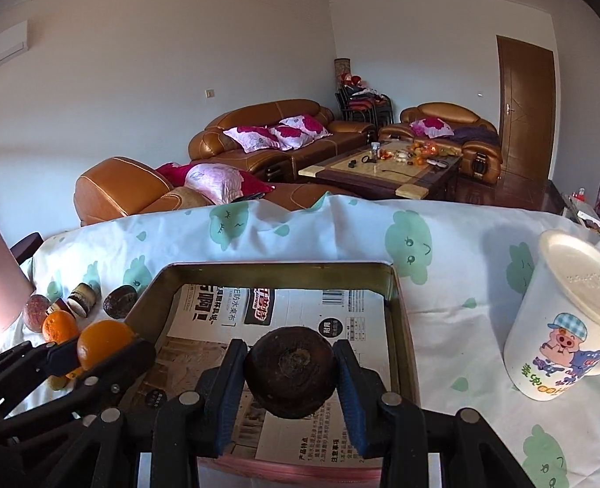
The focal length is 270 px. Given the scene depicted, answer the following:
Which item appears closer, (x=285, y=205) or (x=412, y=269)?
(x=412, y=269)

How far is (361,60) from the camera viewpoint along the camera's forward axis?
11.813 feet

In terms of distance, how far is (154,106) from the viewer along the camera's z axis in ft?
6.673

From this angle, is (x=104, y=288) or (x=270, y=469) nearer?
(x=270, y=469)

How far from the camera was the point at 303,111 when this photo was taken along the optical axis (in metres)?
3.149

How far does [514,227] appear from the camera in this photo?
213mm

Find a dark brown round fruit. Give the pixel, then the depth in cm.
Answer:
(291, 379), 9.3 cm

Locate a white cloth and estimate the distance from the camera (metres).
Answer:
[285, 234], 0.239 metres

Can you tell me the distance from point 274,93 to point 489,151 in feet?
8.736

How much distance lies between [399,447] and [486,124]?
3.969 meters

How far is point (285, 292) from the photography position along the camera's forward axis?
234 millimetres

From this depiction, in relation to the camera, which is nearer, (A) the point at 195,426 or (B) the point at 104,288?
(A) the point at 195,426

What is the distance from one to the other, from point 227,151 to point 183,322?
2.361 metres

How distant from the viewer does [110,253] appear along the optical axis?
0.279 meters

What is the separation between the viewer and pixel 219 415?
0.214ft

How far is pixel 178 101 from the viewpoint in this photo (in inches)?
86.99

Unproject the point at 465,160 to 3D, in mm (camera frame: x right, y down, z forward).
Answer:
(1874, -1000, 2566)

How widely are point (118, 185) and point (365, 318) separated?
1260 millimetres

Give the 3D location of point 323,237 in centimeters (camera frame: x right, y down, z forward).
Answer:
(2.0, -0.6, 23.7)

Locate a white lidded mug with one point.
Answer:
(570, 317)
